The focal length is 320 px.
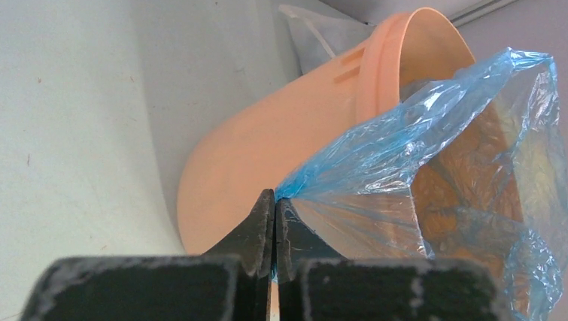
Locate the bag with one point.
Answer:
(441, 152)

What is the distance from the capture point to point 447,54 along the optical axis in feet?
0.898

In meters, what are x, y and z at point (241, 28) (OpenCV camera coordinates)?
(-0.057, -0.178, 0.434)

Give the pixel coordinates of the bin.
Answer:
(290, 137)

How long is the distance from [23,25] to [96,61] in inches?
2.20

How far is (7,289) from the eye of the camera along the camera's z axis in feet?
0.726

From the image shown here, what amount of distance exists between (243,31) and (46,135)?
0.275 meters

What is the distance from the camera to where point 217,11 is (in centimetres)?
40.9

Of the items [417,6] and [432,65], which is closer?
[432,65]

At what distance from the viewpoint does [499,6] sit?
735mm

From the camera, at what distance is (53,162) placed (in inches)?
10.01

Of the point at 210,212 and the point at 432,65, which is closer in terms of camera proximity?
the point at 210,212

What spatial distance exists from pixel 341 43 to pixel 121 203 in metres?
0.352

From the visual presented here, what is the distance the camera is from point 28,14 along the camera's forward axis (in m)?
0.261

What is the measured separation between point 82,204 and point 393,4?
0.697m

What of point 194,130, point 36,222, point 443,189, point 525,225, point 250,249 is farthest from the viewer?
point 194,130

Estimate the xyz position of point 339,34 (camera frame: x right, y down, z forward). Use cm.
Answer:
(8.0, -18.1, 46.3)

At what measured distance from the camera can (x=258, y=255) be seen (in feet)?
0.254

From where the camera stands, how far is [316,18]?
1.516ft
